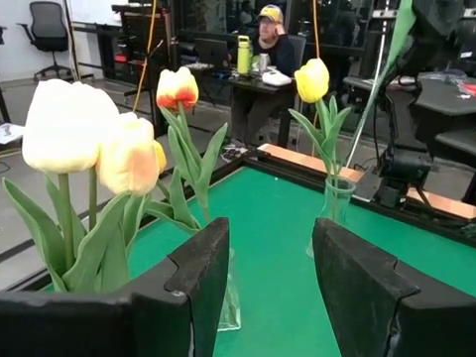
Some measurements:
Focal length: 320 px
The in-plane displacement between the gripper axis and the orange-tipped tulip located at (x=177, y=84) amounts to 72 millimetres left and 37 millimetres up.
The axial distance from the jaws to the green stem located at (x=63, y=179) is 57 millimetres.
With the gripper as reference, the green stem located at (x=63, y=179) sits to the left.
Counting only the direction the gripper points, the orange-tipped tulip located at (x=177, y=84) is ahead of the jaw tips by 237 millimetres.
